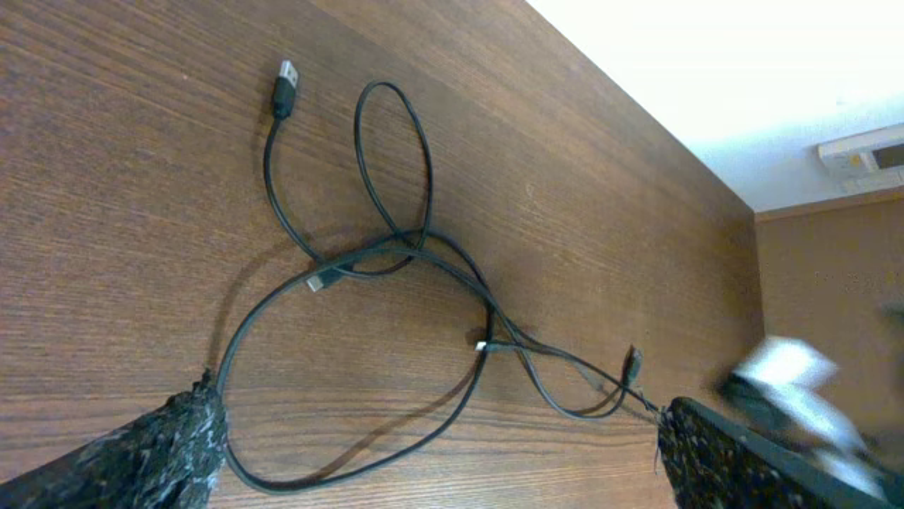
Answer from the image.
<question>need to line up on the small connector at pixel (287,79), how much each way
[centimetres] No need to be exact.</question>
<answer>Left: 10cm, up: 5cm.</answer>
<question>Given the gripper's current pointing direction, how far ahead of the fingertips is the small connector at pixel (287,79) (centimetres)? No need to be exact.</question>
<answer>Approximately 21cm.</answer>
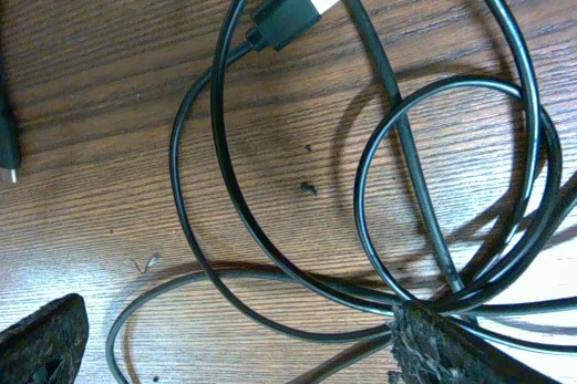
<question>need to line up on the small connector at pixel (288,13), how much each way
[centimetres] No need to be exact.</question>
<answer>Right: 1cm, up: 7cm.</answer>
<question>Given the gripper's current pointing direction, how far ahead of the fingertips is the small connector at pixel (288,13) (centimetres)? No need to be exact.</question>
<answer>Approximately 5cm.</answer>
